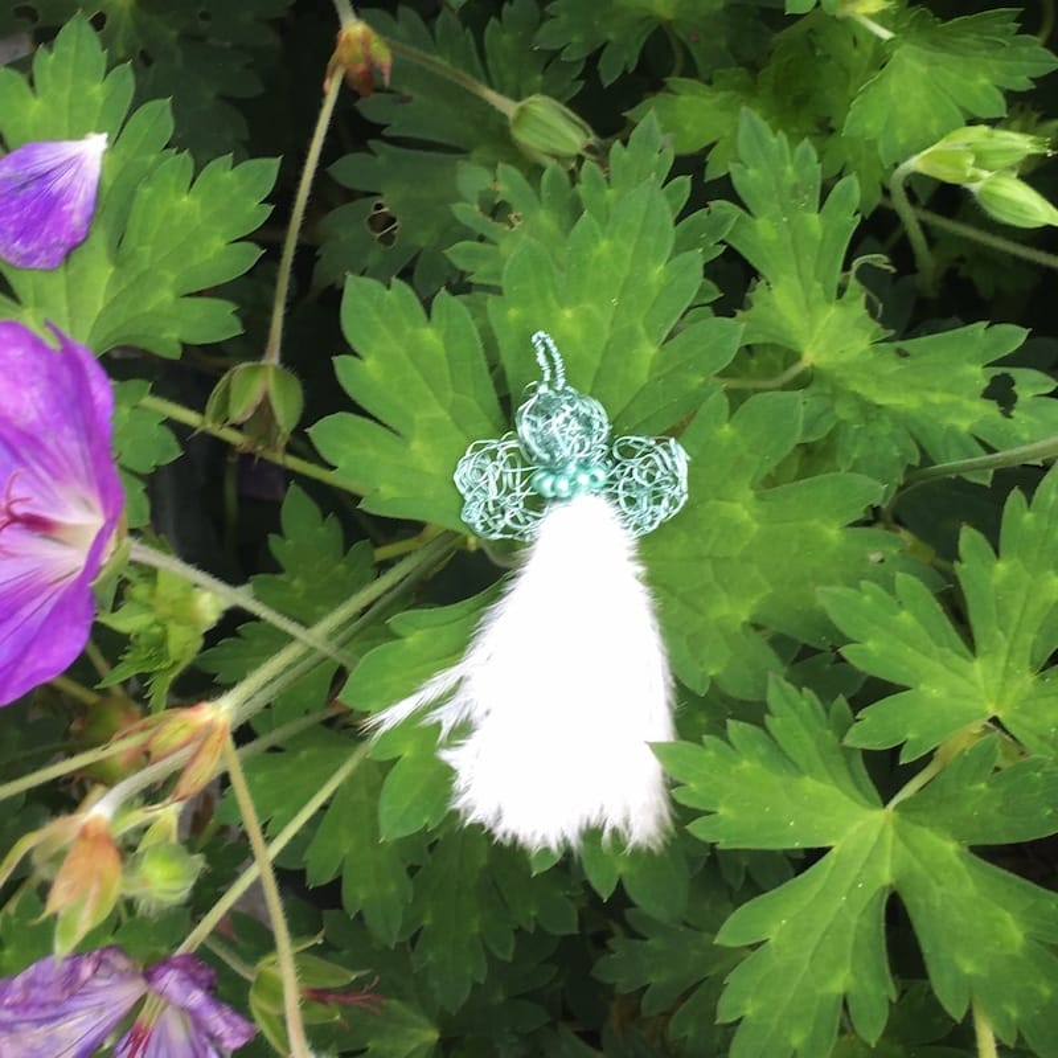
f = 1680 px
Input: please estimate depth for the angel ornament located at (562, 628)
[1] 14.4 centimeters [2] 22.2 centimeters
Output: [2]
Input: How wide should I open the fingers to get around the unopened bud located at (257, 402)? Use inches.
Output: 0.6 inches
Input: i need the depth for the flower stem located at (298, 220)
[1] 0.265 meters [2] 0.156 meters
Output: [1]
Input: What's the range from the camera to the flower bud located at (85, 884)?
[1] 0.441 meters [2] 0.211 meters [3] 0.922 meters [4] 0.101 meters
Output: [2]
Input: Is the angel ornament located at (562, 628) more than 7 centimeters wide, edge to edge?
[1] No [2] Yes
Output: [1]
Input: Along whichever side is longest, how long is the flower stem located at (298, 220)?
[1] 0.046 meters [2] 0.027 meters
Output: [1]
